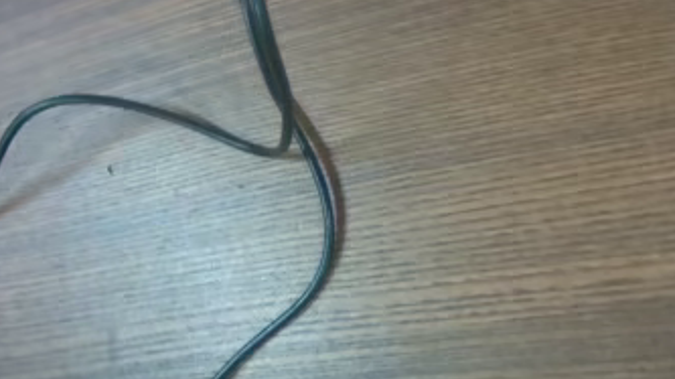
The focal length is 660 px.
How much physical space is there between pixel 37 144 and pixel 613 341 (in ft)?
0.789

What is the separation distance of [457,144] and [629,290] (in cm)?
7.4

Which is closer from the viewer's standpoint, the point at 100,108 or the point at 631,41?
the point at 631,41

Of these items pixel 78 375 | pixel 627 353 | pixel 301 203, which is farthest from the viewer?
pixel 78 375

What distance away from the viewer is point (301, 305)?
23.5 centimetres

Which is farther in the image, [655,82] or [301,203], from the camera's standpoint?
[301,203]

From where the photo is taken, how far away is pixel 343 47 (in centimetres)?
24.2

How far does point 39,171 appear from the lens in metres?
0.293

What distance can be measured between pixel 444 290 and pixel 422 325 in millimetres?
14

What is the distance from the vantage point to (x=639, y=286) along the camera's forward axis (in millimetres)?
189

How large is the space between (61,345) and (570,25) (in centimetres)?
22.8

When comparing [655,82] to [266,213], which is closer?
[655,82]

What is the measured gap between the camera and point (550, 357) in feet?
0.648

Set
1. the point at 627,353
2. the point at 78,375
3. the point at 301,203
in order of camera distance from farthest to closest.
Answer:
the point at 78,375 > the point at 301,203 > the point at 627,353

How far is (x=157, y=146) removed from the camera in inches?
10.64

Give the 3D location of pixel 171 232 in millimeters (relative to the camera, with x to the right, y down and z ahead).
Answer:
(-62, 17, 262)

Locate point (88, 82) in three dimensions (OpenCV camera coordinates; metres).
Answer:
(-0.099, -0.043, 0.289)

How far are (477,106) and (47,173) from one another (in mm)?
181

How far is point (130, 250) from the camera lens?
26.9cm

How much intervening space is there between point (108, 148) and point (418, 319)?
5.71 inches

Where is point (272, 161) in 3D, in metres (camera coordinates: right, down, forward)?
(-0.023, -0.010, 0.248)

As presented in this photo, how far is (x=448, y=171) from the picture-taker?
0.220 m

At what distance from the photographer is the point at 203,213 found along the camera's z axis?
0.258 meters
